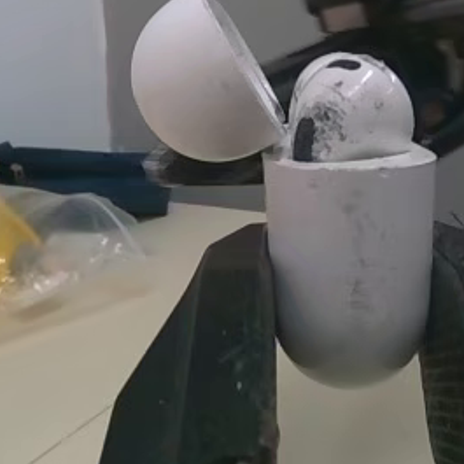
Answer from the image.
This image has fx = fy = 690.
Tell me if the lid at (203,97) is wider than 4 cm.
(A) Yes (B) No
B
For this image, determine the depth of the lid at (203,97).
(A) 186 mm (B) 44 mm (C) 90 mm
C
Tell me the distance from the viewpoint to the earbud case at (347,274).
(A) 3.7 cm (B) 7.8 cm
B
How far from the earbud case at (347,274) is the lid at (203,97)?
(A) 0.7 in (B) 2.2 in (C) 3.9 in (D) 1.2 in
D
